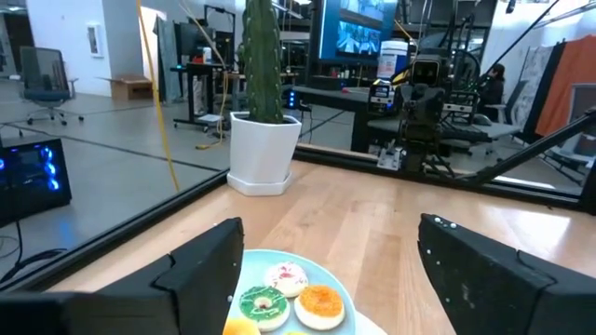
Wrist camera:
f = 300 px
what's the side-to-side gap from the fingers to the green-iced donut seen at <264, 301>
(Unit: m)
0.047 m left.

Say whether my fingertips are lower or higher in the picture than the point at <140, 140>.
Lower.

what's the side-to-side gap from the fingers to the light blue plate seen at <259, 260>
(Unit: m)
0.061 m left.

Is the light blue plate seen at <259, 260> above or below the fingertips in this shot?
Below.

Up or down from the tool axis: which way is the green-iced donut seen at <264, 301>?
Down.

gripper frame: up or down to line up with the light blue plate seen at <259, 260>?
Down.

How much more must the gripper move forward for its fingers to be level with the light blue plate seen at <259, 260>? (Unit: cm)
20.9 cm.

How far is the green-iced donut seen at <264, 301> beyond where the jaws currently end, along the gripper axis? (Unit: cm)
13.9 cm.

